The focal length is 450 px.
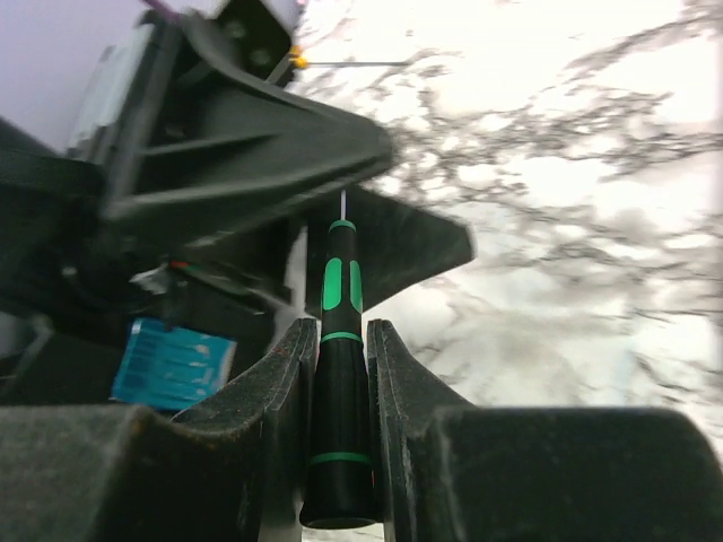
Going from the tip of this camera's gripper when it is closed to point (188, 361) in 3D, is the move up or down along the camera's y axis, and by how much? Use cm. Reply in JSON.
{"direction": "down", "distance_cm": 5.3}

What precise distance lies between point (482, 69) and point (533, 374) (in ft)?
0.890

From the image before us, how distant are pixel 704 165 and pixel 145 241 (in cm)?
29.6

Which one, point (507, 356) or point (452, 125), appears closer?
point (507, 356)

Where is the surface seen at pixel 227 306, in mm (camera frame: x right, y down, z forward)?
(-123, 30, 399)

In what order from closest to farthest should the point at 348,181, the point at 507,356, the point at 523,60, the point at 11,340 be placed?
the point at 348,181 < the point at 11,340 < the point at 507,356 < the point at 523,60

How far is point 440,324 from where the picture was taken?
0.339 meters

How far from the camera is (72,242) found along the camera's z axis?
20.3 cm

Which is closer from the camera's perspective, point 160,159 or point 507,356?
point 160,159

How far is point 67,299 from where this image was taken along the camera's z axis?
0.213 metres

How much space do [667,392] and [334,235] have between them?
0.661 ft

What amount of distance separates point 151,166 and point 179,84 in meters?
0.039

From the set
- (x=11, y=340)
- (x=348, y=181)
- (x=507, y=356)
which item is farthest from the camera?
(x=507, y=356)

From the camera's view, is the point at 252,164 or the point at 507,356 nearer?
the point at 252,164

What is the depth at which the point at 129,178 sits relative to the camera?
0.431 ft

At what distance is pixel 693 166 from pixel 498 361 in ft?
0.543

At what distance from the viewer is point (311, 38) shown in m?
0.633

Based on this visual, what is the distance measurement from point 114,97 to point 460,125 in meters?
0.302

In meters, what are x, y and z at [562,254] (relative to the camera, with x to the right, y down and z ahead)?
(0.131, -0.013, 0.294)

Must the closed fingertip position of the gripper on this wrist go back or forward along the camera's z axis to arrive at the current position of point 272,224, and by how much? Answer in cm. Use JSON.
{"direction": "forward", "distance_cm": 3.6}

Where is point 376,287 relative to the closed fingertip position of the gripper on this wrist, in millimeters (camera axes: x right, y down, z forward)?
(11, -14, 22)

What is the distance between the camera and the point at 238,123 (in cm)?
14.5

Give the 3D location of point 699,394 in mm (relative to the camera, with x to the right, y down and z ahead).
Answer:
(171, 62, 224)

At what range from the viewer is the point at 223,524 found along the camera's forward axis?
0.189ft

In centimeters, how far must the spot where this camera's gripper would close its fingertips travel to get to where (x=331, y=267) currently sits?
2.2

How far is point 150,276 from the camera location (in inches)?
8.13

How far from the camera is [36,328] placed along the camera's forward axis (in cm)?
20.0
